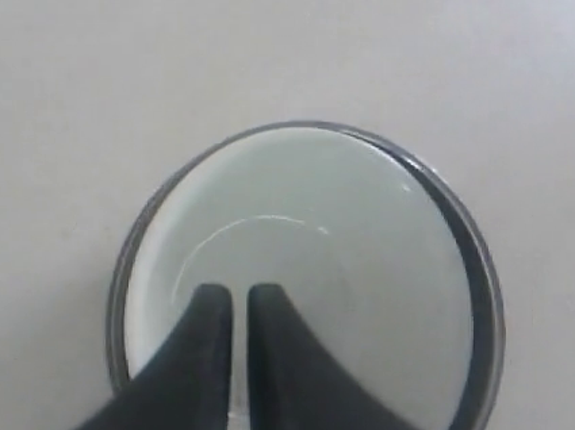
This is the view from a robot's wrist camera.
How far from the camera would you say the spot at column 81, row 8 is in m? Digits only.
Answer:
0.305
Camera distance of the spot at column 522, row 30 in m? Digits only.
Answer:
0.381
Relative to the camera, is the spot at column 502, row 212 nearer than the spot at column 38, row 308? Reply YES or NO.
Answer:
NO
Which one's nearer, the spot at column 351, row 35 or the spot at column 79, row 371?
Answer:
spot at column 79, row 371
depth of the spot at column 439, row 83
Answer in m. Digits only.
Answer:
0.358
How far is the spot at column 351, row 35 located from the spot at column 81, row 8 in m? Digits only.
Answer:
0.136
